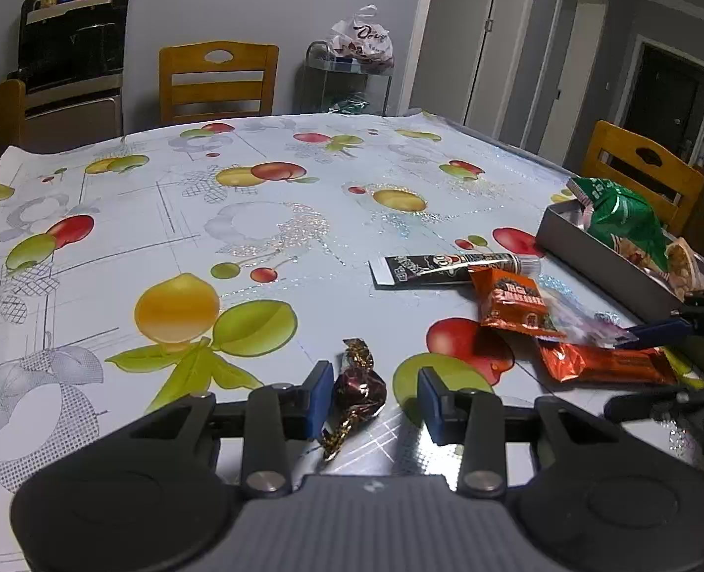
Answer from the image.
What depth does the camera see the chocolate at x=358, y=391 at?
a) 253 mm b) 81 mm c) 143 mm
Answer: c)
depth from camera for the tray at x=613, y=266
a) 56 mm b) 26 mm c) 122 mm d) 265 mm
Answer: d)
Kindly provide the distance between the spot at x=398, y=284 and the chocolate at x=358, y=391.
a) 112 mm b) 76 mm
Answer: a)
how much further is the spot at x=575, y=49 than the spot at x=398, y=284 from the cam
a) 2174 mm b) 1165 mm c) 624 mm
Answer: a)
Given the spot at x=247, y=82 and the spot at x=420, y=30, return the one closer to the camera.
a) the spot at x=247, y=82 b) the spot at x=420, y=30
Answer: a)
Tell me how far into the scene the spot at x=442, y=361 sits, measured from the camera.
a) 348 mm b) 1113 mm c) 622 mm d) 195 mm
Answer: d)
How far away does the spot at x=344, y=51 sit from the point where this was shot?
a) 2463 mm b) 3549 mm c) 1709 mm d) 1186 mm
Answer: d)
